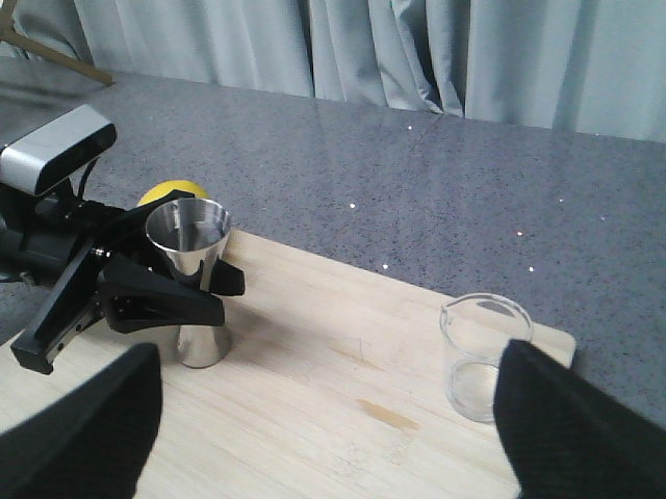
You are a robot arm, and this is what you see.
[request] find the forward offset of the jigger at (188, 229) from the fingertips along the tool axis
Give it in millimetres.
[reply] 188 mm.
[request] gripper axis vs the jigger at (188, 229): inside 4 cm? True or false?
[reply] False.
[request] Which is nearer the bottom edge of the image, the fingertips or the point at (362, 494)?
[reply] The point at (362, 494).
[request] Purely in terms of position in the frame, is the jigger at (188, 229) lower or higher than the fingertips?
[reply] Higher.
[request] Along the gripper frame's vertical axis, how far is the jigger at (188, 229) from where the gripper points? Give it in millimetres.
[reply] 30 mm down.
